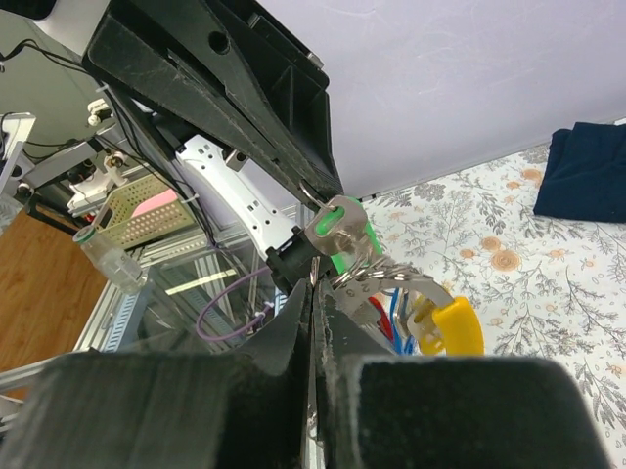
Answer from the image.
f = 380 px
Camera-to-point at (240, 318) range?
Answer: ~68.0 cm
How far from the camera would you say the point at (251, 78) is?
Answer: ~15.8 cm
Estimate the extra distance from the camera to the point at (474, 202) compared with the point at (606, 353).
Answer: ~24.2 cm
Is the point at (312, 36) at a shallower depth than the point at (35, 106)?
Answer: Yes
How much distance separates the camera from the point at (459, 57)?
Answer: ~67.5 cm
